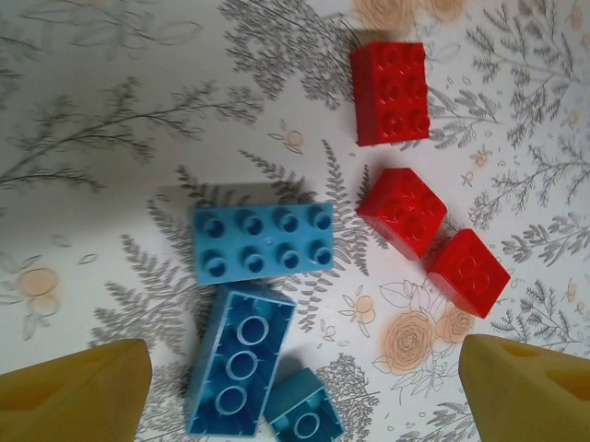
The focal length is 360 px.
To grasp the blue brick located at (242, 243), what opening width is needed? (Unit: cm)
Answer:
I'd say 3.0 cm.
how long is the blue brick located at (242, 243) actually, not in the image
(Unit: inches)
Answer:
That's around 2.5 in.
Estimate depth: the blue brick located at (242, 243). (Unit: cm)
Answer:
The depth is 15.2 cm.
